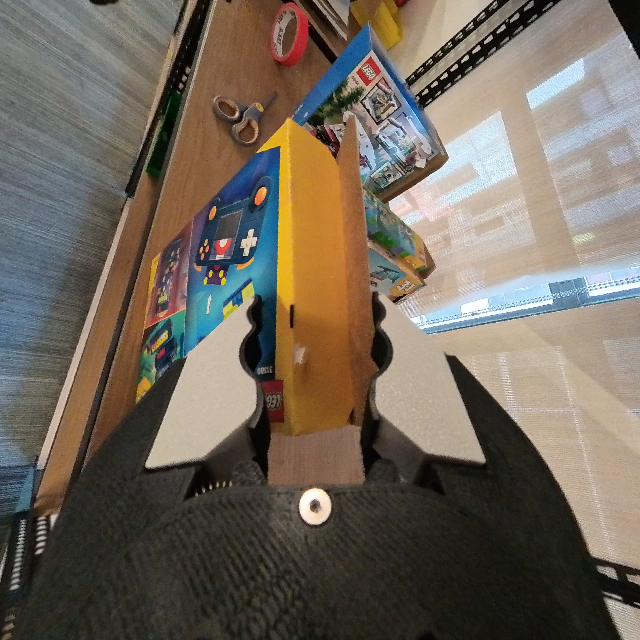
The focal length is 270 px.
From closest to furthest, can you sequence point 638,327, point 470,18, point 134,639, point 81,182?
point 134,639
point 638,327
point 470,18
point 81,182

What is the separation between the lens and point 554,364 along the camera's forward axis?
49.5 cm

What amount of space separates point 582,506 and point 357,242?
591mm

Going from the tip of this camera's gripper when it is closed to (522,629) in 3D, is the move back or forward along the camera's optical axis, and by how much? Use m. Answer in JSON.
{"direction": "back", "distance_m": 0.116}

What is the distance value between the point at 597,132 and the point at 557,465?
25.21 inches

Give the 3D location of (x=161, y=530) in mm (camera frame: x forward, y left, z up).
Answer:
(47, 28, -37)

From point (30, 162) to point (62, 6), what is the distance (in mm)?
963

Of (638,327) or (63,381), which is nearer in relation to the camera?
(638,327)

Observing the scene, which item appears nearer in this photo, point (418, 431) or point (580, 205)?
point (418, 431)

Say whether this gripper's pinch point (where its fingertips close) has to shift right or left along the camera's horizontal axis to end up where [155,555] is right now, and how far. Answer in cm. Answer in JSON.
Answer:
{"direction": "left", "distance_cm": 2.5}

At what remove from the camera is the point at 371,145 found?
57.5 centimetres

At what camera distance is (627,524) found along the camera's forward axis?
0.392m

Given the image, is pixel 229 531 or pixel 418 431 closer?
pixel 229 531

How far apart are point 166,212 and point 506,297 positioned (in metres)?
0.654

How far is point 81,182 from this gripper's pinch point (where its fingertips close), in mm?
1742

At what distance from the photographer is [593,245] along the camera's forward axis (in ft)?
1.628

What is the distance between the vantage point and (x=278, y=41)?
60.6 centimetres

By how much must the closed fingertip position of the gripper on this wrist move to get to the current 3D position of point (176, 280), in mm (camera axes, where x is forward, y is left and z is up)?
(106, 136, 25)

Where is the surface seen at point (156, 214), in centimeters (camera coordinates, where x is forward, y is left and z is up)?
(35.6, 21.6, 13.9)

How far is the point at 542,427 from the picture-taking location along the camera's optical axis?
0.485m

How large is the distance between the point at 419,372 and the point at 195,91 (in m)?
0.576

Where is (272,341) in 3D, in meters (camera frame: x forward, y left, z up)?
(0.142, 0.025, -0.012)

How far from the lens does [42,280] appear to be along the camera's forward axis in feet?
3.682

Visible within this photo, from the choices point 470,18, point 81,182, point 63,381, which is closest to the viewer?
point 470,18

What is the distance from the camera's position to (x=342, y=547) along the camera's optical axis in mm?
45

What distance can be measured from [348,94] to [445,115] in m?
0.508

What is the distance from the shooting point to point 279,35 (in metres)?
0.599
